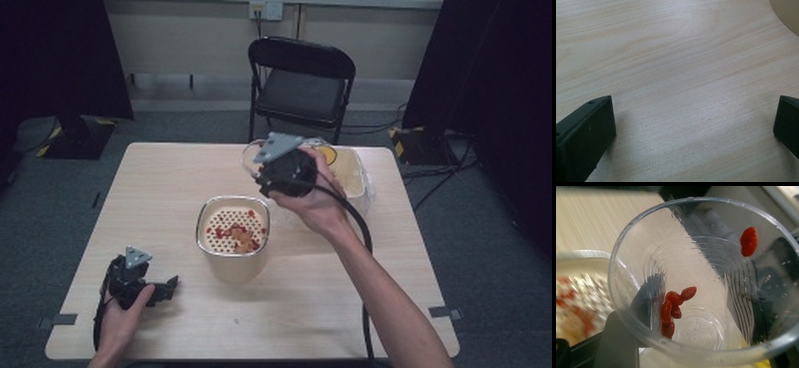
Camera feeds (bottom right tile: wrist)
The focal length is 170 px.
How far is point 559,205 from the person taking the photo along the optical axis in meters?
0.404

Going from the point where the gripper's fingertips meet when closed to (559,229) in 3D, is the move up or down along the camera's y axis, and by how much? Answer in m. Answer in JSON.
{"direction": "up", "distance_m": 0.114}

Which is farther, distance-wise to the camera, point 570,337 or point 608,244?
point 608,244

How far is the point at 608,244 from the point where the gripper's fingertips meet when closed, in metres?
0.352

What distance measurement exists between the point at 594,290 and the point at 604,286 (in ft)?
0.042

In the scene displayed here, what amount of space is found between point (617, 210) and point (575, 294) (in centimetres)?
34.5

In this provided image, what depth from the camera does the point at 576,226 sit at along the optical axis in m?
0.392

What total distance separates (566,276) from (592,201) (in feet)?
1.099

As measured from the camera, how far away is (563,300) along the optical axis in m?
0.202

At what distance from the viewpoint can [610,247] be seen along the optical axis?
1.318 ft

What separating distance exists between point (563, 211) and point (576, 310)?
31.8cm

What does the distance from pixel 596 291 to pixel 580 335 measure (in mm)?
59

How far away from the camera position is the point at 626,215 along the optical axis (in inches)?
18.91

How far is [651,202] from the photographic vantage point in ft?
1.859

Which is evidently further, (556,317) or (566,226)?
(566,226)

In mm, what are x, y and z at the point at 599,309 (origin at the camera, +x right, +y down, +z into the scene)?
(-101, 42, 216)

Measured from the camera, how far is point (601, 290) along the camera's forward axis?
0.751 feet

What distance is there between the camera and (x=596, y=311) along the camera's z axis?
0.700 feet

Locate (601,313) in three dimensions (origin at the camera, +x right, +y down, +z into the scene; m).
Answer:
(-0.099, 0.047, 0.215)

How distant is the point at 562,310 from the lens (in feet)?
0.645

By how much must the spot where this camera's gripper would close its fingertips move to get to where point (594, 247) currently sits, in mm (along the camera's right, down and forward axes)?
(-204, -78, 272)

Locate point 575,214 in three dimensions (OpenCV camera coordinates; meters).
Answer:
(-0.251, -0.154, 0.409)
